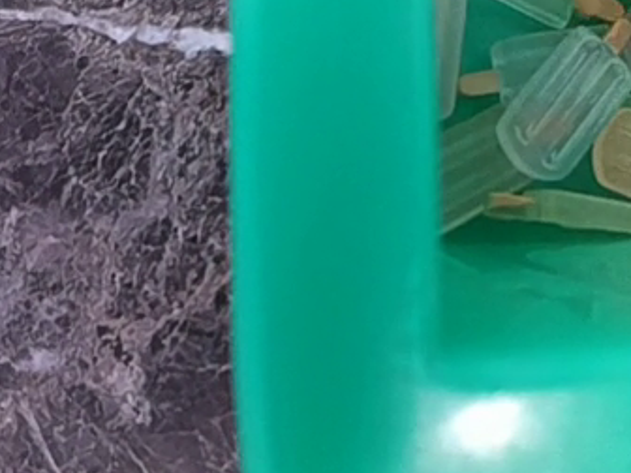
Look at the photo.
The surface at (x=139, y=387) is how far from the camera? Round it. 15 cm
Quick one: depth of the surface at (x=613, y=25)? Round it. 10 cm
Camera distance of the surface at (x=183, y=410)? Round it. 15 cm
